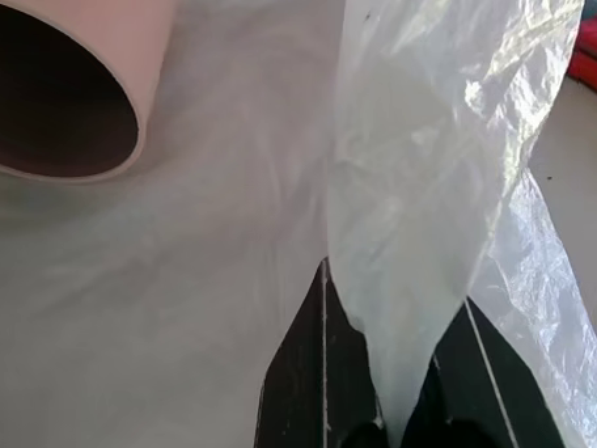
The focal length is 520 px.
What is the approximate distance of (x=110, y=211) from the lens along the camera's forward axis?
0.627ft

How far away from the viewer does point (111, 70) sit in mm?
148

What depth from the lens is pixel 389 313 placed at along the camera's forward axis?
64mm

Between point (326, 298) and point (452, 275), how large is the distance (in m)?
0.02

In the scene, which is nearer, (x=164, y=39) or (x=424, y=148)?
(x=424, y=148)

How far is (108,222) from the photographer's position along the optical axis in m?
0.19

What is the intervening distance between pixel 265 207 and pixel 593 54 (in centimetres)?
21.8

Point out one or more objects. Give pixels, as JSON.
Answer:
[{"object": "pinkish beige mug", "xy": [41, 36]}, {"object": "plastic bag", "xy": [458, 102]}]

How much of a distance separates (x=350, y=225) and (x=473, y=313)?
20 millimetres

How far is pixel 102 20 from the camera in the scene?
150 millimetres

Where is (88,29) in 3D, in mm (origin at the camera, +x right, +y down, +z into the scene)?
(-58, -54, 144)

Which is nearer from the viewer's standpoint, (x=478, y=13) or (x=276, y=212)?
(x=478, y=13)

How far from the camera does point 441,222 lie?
6.5cm

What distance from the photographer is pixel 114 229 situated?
0.615 ft

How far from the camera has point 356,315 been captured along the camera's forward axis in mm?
66

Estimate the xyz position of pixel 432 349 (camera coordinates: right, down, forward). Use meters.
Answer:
(0.016, 0.015, 0.062)

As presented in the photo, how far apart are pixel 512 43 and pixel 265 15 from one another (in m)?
0.19
